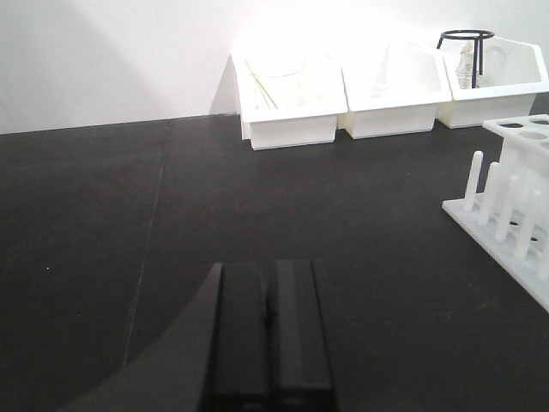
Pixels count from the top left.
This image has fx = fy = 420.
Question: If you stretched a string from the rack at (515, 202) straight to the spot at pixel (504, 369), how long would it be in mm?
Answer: 161 mm

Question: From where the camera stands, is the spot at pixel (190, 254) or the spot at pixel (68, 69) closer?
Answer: the spot at pixel (190, 254)

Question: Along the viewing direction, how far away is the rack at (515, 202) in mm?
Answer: 382 mm

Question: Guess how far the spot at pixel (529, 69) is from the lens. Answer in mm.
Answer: 663 mm

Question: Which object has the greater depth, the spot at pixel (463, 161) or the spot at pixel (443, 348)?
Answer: the spot at pixel (463, 161)

